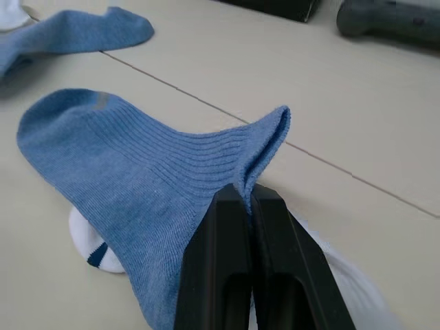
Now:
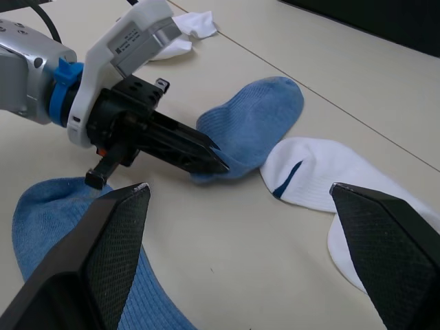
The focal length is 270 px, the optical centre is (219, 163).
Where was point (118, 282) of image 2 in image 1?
on the gripper
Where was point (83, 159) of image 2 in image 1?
out of view
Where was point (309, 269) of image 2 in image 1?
out of view
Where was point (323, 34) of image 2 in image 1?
[182, 16]
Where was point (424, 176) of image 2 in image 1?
[308, 177]
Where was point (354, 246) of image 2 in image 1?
on the gripper
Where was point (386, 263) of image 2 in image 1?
on the gripper
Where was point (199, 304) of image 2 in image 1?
out of view
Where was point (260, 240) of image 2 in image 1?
out of view
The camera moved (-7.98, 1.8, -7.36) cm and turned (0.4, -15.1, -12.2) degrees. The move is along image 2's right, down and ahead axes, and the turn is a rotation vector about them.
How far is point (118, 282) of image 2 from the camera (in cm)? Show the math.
Same point in image 1: it moves with the camera, so can't triangulate
Estimated depth ≈ 7.1 cm
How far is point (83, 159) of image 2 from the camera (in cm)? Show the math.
Same point in image 1: out of view, so can't triangulate
Estimated depth ≈ 25.2 cm
